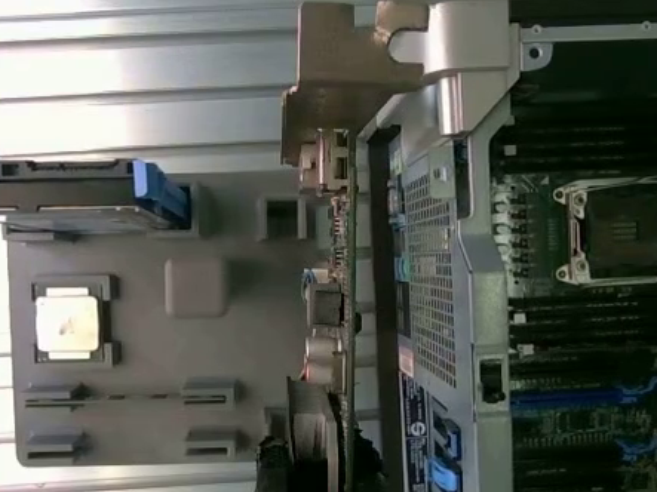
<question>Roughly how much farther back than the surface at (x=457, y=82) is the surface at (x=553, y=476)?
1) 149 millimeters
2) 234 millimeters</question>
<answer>1)</answer>
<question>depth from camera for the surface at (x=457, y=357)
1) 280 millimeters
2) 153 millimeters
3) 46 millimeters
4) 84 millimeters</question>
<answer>1)</answer>
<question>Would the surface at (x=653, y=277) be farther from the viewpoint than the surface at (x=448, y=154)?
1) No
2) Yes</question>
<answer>2)</answer>
